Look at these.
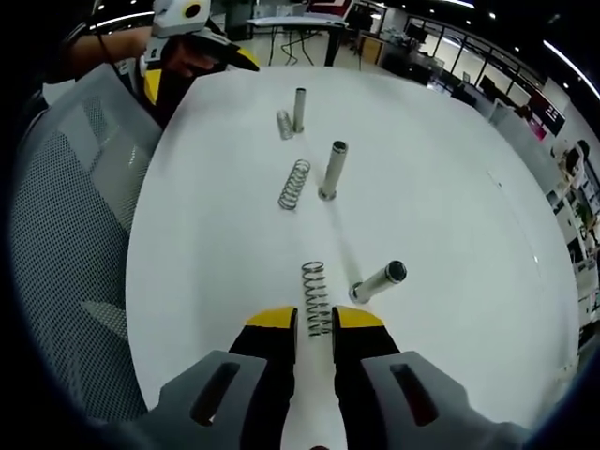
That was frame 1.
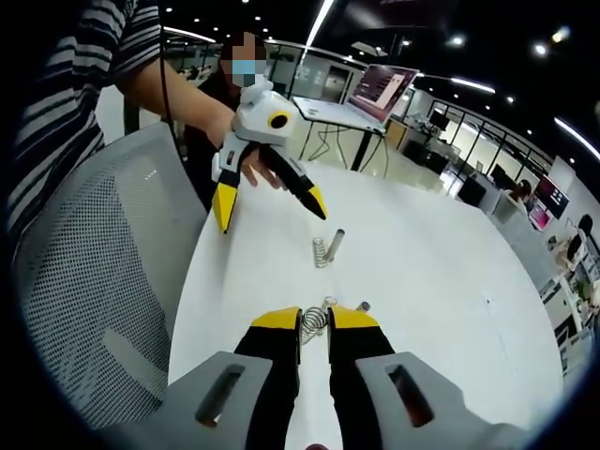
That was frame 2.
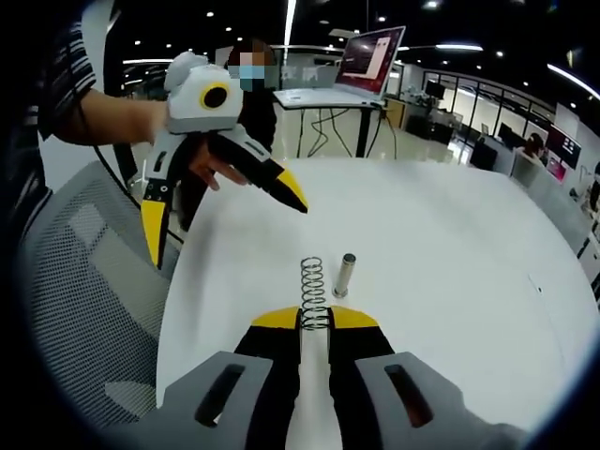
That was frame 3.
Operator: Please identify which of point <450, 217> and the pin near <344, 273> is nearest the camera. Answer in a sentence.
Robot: Pretty sure it's the pin near <344, 273>.
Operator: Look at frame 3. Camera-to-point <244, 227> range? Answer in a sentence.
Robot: I'd say 27.8 cm.
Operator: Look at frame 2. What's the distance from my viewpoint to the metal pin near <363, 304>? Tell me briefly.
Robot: 18.6 cm or so.
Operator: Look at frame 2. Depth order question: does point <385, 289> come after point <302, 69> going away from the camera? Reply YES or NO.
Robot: NO
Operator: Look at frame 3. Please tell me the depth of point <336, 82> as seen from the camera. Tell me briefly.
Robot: 60.9 cm from the camera.
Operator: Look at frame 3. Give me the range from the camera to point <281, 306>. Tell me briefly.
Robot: 18.7 cm from the camera.
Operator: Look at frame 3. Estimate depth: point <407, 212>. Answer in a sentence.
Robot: It's about 31.6 cm away.
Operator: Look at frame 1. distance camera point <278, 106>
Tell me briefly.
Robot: Approximately 26.7 cm.
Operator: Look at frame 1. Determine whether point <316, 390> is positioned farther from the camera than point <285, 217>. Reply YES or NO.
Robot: NO
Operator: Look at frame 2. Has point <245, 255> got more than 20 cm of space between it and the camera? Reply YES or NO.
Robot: YES
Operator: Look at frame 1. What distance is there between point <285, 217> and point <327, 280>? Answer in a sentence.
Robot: They're about 6.1 cm apart.
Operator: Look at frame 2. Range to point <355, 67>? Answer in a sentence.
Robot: It's about 397.7 cm away.
